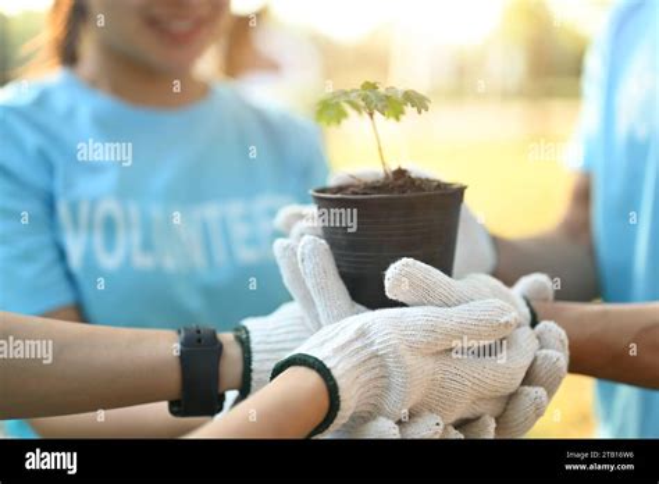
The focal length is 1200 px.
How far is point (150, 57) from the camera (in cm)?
115.3
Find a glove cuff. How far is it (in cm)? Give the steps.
Position in the image: (266, 347)
Opposite edges: (241, 395), (289, 313)
Span in pixels = √((289 − 241)² + (395 − 313)²) = 95 px
True span ≈ 6.7 cm
Depth = focal length × true span / span in pixels = 1200 × 6.7 / 95 = 84.6 cm
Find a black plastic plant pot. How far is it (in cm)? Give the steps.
Position in the image: (388, 235)
Opposite edges: (331, 248), (459, 217)
Span in pixels = √((459 − 331)² + (248 − 217)²) = 132 px
True span ≈ 8.8 cm
Depth = focal length × true span / span in pixels = 1200 × 8.8 / 132 = 80.0 cm
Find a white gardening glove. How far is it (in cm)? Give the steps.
Position in the image: (415, 362)
Opposite edges: (273, 376), (537, 345)
Span in pixels = √((537 − 273)² + (376 − 345)²) = 266 px
True span ≈ 17.0 cm
Depth = focal length × true span / span in pixels = 1200 × 17.0 / 266 = 76.7 cm
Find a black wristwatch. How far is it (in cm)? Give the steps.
Position in the image: (199, 373)
Opposite edges: (196, 416), (200, 327)
Span in pixels = √((200 − 196)² + (416 − 327)²) = 89 px
True span ≈ 6.1 cm
Depth = focal length × true span / span in pixels = 1200 × 6.1 / 89 = 82.2 cm
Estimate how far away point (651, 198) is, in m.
1.089
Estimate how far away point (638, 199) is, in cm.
113.1
